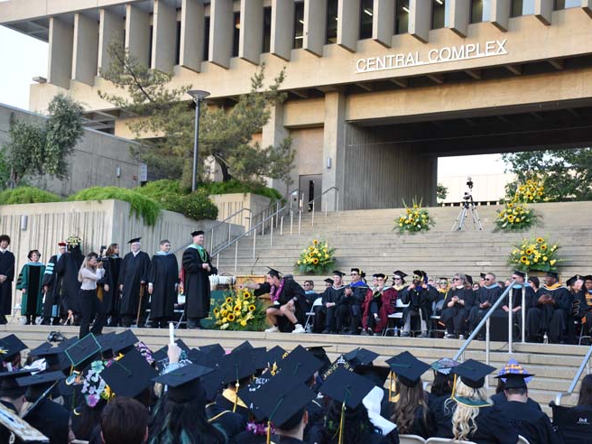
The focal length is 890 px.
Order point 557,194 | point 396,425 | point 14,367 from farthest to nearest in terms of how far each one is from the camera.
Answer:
point 557,194 > point 14,367 > point 396,425

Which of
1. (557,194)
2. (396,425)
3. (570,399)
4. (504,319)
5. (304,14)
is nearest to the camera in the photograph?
(396,425)

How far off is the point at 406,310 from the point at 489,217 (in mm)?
8274

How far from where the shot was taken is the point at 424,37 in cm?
2669

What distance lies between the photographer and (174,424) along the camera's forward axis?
4.47m

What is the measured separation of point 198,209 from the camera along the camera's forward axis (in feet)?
74.6

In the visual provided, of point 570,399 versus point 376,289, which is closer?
point 570,399

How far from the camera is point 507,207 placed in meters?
21.9

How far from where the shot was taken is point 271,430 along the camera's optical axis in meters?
5.16

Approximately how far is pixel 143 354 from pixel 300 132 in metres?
24.0

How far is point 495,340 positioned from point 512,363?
20.8 feet

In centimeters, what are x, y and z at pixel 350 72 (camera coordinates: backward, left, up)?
(-2821, -173, 472)

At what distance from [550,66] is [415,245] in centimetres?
812

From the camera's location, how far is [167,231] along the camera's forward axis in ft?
70.6

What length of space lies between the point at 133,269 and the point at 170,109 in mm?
10650

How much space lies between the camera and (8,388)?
4841 mm

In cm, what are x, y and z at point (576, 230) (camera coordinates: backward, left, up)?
(-2089, -654, -20)

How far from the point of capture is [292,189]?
30.6 metres

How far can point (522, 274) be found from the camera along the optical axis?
13511 mm

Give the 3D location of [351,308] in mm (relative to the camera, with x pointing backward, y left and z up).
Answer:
(-15959, -992, -1541)

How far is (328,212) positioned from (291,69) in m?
5.45

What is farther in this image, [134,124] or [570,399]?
[134,124]

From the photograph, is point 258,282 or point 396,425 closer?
point 396,425
